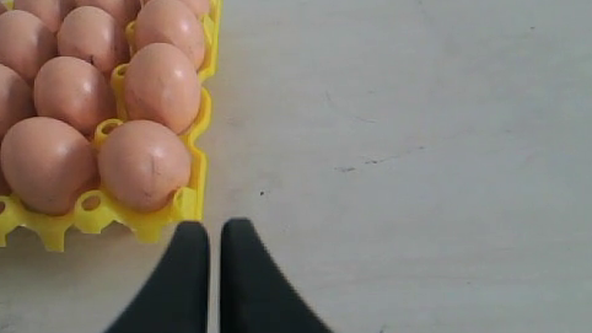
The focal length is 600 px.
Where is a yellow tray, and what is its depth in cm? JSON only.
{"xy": [4, 214], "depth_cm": 29.2}
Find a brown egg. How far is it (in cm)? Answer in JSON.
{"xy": [50, 167], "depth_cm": 29.2}
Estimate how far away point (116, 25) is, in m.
0.373
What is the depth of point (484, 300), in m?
0.270
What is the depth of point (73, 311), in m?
0.297
